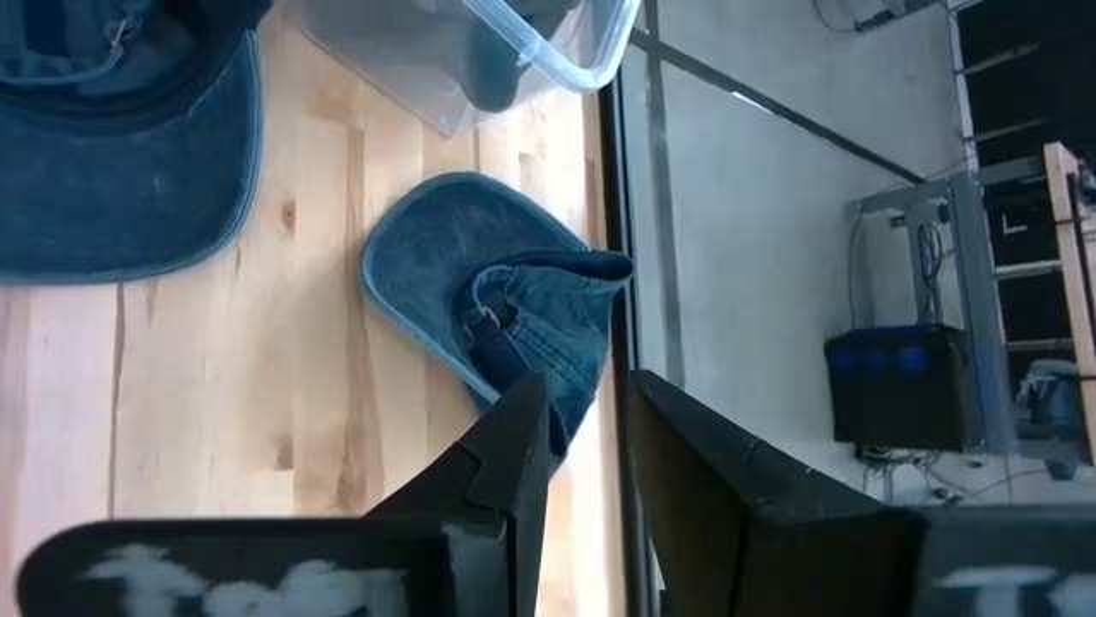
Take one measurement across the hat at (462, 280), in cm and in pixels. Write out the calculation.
Actual size ≈ 20.6 cm
Opposite edges: (375, 228), (603, 364)
Size in pixels = √((603 - 375)² + (364 - 228)²) = 265 px
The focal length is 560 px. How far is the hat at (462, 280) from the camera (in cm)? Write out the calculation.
Distance = focal length · actual size / size in pixels = 560 · 20.6 / 265 = 43.5 cm
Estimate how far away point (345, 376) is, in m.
0.355
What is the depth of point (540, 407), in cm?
8.7
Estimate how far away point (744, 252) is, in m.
2.175
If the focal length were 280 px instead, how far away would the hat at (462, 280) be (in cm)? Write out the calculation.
Distance = focal length · actual size / size in pixels = 280 · 20.6 / 265 = 21.8 cm
